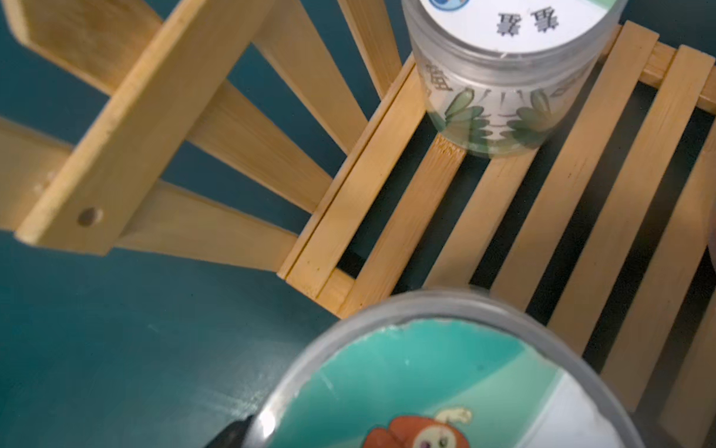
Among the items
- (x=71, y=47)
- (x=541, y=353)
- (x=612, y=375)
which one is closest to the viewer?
(x=541, y=353)

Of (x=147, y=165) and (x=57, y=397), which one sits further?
(x=57, y=397)

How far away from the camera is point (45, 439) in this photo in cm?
26.1

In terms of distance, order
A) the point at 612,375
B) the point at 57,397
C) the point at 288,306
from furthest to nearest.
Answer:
the point at 57,397
the point at 288,306
the point at 612,375

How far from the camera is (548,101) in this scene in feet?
0.485

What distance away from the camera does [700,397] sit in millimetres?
162

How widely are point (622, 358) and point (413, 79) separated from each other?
17.3 cm

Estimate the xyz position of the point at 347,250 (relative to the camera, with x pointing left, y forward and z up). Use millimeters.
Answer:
(4, 221, -13)

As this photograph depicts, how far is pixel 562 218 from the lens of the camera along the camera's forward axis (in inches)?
7.55

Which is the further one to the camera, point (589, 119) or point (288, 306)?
point (288, 306)

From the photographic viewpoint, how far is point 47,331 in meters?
0.275

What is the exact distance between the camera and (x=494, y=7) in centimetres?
12.6

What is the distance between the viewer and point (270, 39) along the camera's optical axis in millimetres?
137

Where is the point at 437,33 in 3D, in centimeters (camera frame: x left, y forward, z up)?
(-2.7, 13.0, 6.0)

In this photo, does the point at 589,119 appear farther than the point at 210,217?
Yes

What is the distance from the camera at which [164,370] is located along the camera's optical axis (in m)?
0.251

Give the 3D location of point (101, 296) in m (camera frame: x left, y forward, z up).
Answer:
(0.151, 0.271, -0.041)

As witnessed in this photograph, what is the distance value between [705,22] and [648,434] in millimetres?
253

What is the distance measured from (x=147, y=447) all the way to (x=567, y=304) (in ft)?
0.791

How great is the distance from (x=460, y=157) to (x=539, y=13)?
9.6cm

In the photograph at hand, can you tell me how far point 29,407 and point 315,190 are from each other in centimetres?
21.2

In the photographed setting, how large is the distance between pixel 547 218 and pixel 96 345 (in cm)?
27.1

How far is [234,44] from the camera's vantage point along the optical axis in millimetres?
122
